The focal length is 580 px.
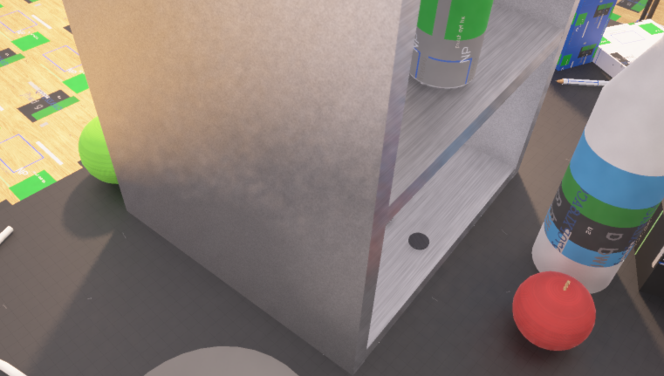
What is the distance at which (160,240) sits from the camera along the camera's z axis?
0.558 metres

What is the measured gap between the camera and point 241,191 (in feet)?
1.358

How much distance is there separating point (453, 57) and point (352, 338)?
21.8 centimetres

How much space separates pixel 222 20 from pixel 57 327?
0.318 meters

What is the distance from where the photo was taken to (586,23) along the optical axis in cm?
75.4

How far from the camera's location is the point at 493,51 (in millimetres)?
477

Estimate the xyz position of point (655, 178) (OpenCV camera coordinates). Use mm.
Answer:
(240, -7, 428)

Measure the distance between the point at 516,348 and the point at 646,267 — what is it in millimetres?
153

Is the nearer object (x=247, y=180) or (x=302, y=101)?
(x=302, y=101)

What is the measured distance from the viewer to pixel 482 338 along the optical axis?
0.496 m

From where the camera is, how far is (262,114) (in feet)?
1.135

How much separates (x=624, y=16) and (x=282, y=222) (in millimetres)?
2314

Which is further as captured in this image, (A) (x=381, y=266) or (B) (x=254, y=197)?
(A) (x=381, y=266)

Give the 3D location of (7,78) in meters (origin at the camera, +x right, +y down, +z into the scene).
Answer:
(-1.015, -0.344, 1.816)

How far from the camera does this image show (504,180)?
0.612 meters

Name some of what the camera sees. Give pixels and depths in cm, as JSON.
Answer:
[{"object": "pencil", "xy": [582, 82], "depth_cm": 76.8}, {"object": "coin", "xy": [419, 241], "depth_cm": 54.5}]

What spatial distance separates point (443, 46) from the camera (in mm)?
406

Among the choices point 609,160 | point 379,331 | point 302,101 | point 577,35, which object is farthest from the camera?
point 577,35
